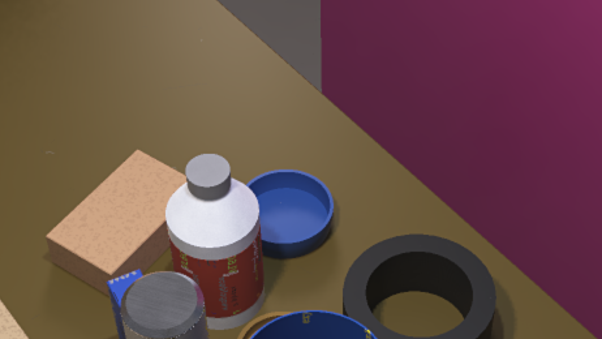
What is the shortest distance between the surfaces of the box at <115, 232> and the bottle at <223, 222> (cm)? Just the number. 2.8
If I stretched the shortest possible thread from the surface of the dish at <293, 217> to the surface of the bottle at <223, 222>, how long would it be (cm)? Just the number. 1.2
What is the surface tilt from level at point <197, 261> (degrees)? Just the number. 90
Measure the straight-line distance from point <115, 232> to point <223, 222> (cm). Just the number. 12.9
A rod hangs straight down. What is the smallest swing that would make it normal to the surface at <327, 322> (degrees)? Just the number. 89
